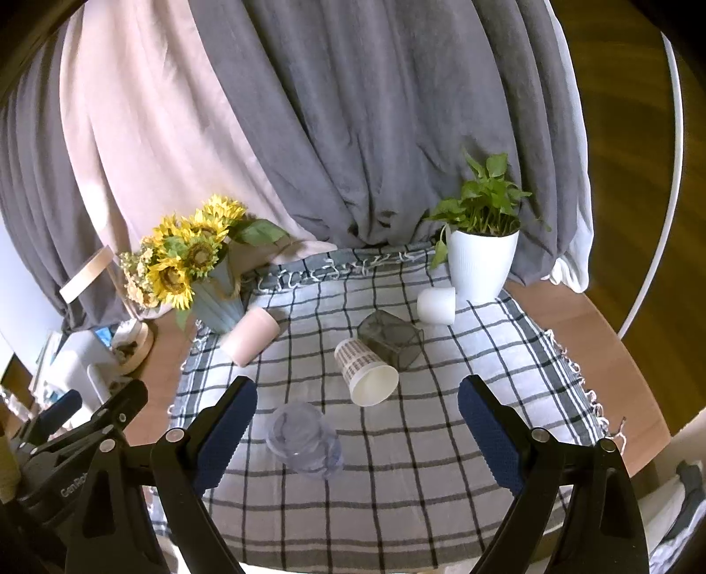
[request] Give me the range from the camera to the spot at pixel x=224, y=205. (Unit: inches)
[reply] Approx. 16.9 inches
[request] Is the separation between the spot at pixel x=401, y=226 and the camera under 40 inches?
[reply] Yes
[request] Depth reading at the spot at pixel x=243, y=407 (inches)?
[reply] Approx. 3.6 inches
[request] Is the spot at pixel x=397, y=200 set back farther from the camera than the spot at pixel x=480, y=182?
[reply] Yes
